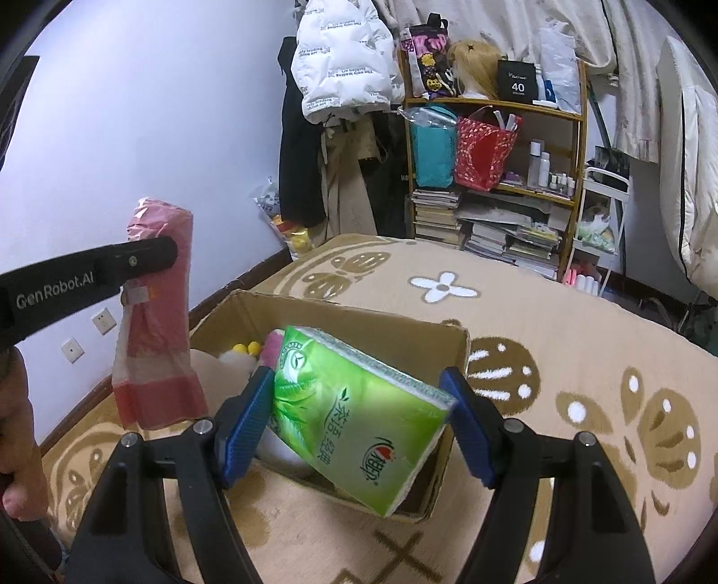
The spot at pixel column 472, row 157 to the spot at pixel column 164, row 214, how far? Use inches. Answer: 38.0 inches
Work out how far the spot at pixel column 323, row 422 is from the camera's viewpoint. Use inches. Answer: I'd estimate 3.7 inches.
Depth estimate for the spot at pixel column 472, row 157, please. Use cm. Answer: Maybe 81.7 centimetres.
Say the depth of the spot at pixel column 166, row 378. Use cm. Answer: The depth is 12.8 centimetres.
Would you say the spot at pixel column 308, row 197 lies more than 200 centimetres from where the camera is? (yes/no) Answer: No
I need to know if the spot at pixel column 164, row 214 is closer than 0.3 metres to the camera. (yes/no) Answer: Yes
